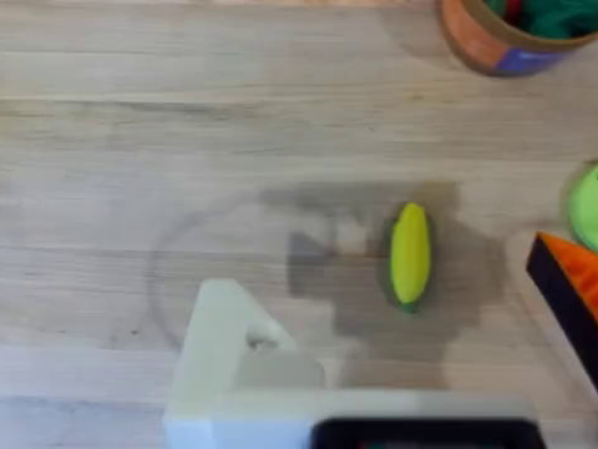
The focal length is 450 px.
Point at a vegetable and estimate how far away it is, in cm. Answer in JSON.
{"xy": [410, 253], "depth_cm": 38.1}
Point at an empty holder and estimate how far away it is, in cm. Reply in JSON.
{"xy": [491, 45], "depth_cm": 35.0}
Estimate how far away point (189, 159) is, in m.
0.418
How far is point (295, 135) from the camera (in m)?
0.416
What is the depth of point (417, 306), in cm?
39.3
